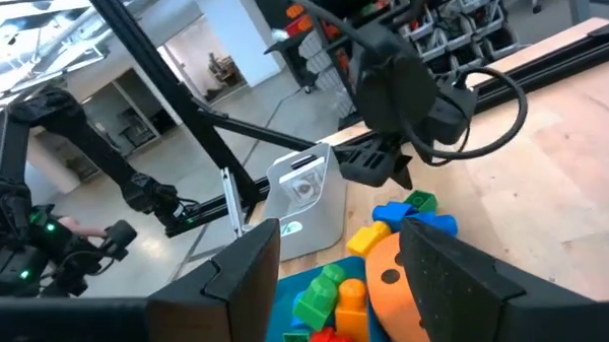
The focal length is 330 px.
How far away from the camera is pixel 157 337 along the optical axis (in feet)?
0.12

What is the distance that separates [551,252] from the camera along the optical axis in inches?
12.05

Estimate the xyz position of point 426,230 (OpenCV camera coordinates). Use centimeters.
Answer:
(3.4, 1.7, 9.1)

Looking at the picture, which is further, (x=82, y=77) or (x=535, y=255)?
(x=82, y=77)

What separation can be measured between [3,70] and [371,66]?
544.8cm

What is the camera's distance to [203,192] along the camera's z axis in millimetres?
3367

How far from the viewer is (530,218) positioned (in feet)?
1.14

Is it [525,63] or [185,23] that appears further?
[185,23]

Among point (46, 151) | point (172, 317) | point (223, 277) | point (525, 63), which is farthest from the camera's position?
point (46, 151)

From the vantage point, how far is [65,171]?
16.515 ft

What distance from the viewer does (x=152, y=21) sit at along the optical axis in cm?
501.2

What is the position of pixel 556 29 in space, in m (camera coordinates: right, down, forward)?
(1.867, -1.045, 2.390)

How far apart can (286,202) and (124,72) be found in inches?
214.06

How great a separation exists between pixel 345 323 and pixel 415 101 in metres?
0.21

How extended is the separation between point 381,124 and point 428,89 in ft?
0.15

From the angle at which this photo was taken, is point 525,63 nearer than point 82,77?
Yes

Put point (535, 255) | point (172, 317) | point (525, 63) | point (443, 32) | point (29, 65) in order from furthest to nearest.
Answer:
point (29, 65) > point (443, 32) > point (525, 63) > point (535, 255) > point (172, 317)

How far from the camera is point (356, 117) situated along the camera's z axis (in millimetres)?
2798

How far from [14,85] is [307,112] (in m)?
3.74

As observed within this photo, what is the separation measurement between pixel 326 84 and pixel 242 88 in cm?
331.3

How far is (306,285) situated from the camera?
375mm

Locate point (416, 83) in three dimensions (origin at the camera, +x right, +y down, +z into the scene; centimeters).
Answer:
(8.8, -6.8, 25.5)

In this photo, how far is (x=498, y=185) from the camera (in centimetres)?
40.9
